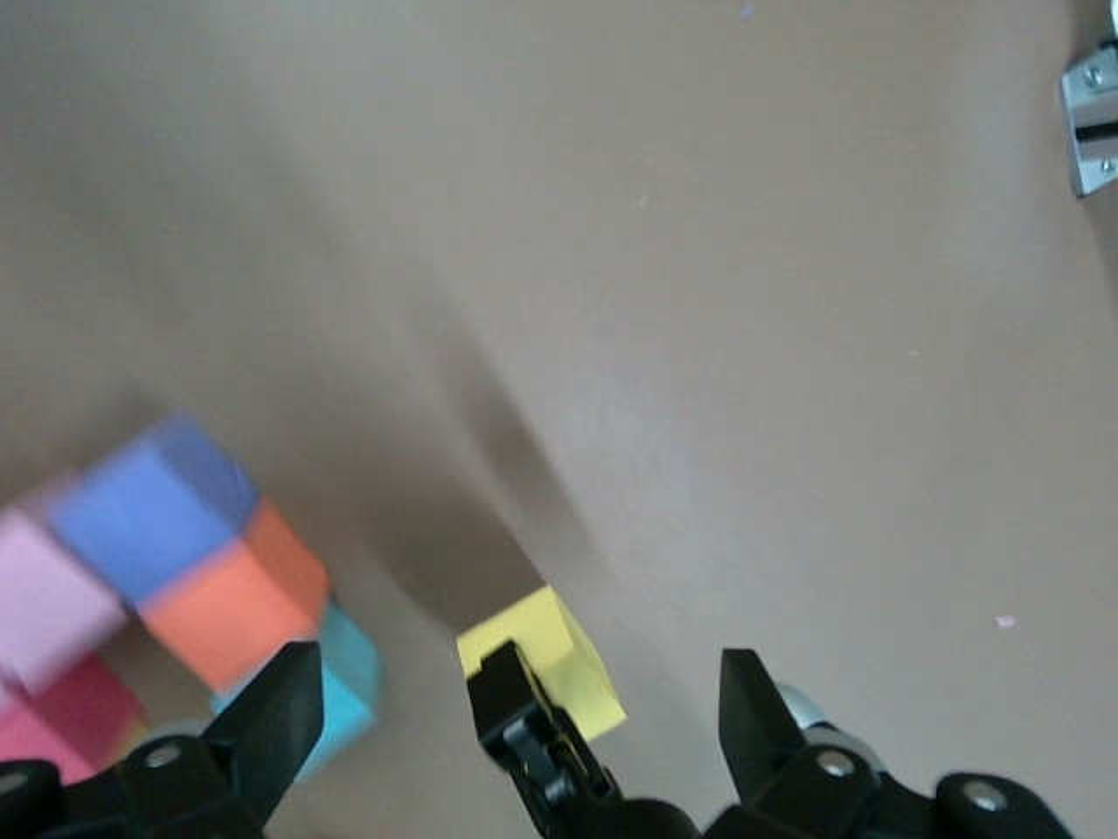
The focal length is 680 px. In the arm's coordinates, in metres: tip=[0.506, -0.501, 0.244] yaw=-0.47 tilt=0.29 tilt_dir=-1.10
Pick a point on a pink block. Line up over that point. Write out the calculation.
Pink block: pixel (60, 610)
Going straight down, the gripper lands at: (446, 428)
Gap right in the image ≈ -0.191 m
Gap up in the image ≈ -0.062 m
Image right, in the arm's axes = (cos(yaw), sin(yaw)) = (cos(-0.47), sin(-0.47)) = (0.892, -0.453)
Image up, in the arm's axes = (-sin(yaw), cos(yaw)) = (0.453, 0.892)
Move = gap right * image right + gap up * image up = -0.191 * (0.892, -0.453) + (-0.062) * (0.453, 0.892) = (-0.198, 0.031) m
New position = tip + move = (0.506, -0.501) + (-0.198, 0.031) = (0.308, -0.470) m
Length of the move = sqrt((-0.198)^2 + 0.031^2) = 0.200 m
Lined up before the move (within 0.02 m)? 0.200 >= 0.02, so no
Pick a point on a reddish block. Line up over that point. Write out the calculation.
Reddish block: pixel (254, 598)
Going straight down, the gripper lands at: (446, 428)
Gap right in the image ≈ -0.104 m
Gap up in the image ≈ -0.066 m
Image right, in the arm's axes = (cos(yaw), sin(yaw)) = (cos(-0.47), sin(-0.47)) = (0.892, -0.453)
Image up, in the arm's axes = (-sin(yaw), cos(yaw)) = (0.453, 0.892)
Move = gap right * image right + gap up * image up = -0.104 * (0.892, -0.453) + (-0.066) * (0.453, 0.892) = (-0.123, -0.012) m
New position = tip + move = (0.506, -0.501) + (-0.123, -0.012) = (0.383, -0.513) m
Length of the move = sqrt((-0.123)^2 + (-0.012)^2) = 0.124 m
Lined up before the move (within 0.02 m)? 0.124 >= 0.02, so no
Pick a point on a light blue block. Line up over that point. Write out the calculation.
Light blue block: pixel (168, 499)
Going straight down, the gripper lands at: (446, 428)
Gap right in the image ≈ -0.135 m
Gap up in the image ≈ -0.010 m
Image right, in the arm's axes = (cos(yaw), sin(yaw)) = (cos(-0.47), sin(-0.47)) = (0.892, -0.453)
Image up, in the arm's axes = (-sin(yaw), cos(yaw)) = (0.453, 0.892)
Move = gap right * image right + gap up * image up = -0.135 * (0.892, -0.453) + (-0.010) * (0.453, 0.892) = (-0.125, 0.052) m
New position = tip + move = (0.506, -0.501) + (-0.125, 0.052) = (0.381, -0.449) m
Length of the move = sqrt((-0.125)^2 + 0.052^2) = 0.135 m
Lined up before the move (within 0.02 m)? 0.135 >= 0.02, so no
